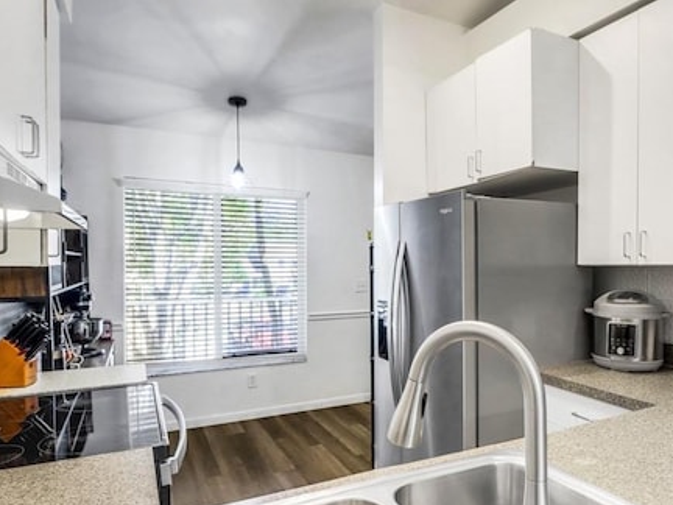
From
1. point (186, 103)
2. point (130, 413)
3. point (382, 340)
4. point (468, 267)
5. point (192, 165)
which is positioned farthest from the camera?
point (192, 165)

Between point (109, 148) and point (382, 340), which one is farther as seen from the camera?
point (109, 148)

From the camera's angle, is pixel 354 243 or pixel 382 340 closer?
pixel 382 340

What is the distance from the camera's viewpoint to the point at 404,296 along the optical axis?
2081 millimetres

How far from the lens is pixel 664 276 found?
1876 mm

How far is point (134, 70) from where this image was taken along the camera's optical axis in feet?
9.99

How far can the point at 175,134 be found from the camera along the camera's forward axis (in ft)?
13.8

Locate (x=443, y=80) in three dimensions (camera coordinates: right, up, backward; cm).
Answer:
(61, 96, -254)

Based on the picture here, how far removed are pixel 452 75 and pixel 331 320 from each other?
2.80 m

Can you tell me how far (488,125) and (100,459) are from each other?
190 cm

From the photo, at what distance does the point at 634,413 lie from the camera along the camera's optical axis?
1264mm

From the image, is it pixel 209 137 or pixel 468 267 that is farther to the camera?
pixel 209 137

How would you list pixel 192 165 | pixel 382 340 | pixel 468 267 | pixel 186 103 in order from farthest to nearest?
1. pixel 192 165
2. pixel 186 103
3. pixel 382 340
4. pixel 468 267

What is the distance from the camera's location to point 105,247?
158 inches

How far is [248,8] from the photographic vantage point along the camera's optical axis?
235 cm

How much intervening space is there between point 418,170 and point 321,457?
7.25 feet

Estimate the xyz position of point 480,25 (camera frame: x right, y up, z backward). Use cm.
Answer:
(80, 124, -248)

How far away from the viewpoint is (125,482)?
1.01 meters

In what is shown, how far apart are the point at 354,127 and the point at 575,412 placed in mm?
2931

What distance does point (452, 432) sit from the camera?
5.99 feet

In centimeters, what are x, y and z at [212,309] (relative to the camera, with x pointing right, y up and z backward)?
(-109, -52, -434)

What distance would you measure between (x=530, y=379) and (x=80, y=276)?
354 cm

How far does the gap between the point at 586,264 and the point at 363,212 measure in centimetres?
299
